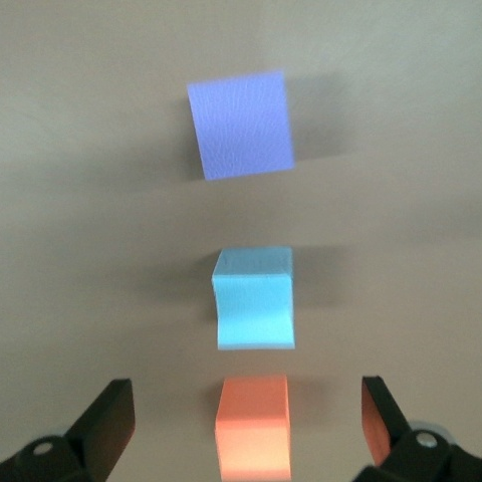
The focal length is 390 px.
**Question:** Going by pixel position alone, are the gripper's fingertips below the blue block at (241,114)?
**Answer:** Yes.

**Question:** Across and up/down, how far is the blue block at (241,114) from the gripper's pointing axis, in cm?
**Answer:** Shift 0.8 cm left and 12.9 cm up.

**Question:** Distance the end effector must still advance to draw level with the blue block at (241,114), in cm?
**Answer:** 9.3 cm from the fingertips.

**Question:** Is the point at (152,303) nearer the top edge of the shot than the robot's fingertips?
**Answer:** Yes.

